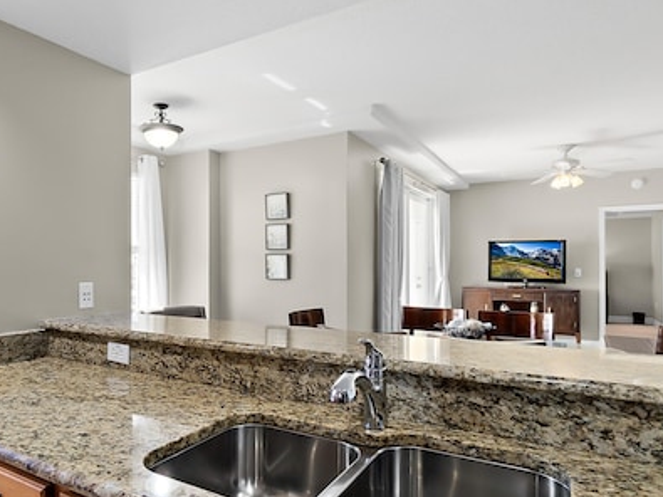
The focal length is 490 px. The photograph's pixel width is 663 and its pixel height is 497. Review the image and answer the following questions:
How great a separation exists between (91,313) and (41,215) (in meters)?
0.50

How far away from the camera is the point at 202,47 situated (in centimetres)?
217

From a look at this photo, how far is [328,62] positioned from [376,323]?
279cm

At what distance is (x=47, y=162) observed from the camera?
6.47ft

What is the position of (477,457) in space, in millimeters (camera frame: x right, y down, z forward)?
(319, 469, 1121)

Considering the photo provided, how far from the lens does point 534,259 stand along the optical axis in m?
7.59

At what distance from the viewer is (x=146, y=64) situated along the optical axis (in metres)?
2.29

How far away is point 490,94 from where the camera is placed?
12.3 feet

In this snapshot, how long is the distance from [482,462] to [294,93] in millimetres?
2908

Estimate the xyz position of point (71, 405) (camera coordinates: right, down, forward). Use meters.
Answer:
(-0.76, 0.46, 1.33)

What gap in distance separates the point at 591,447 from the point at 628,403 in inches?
4.7

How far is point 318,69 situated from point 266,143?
176cm

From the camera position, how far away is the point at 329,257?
4.52 m

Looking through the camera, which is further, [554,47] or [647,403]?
[554,47]

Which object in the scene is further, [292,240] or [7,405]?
[292,240]

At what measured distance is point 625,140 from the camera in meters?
5.36

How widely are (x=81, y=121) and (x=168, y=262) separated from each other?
10.1 ft

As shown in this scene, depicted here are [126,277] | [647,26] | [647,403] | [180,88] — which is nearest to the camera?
[647,403]

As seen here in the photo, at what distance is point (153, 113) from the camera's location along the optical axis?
3.76 meters

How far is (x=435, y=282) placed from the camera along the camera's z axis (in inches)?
287

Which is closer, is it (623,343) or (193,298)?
(193,298)

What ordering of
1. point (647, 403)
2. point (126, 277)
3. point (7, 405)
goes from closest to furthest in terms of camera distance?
point (647, 403) → point (7, 405) → point (126, 277)

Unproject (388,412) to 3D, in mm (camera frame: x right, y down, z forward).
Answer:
(142, 431, 1292)
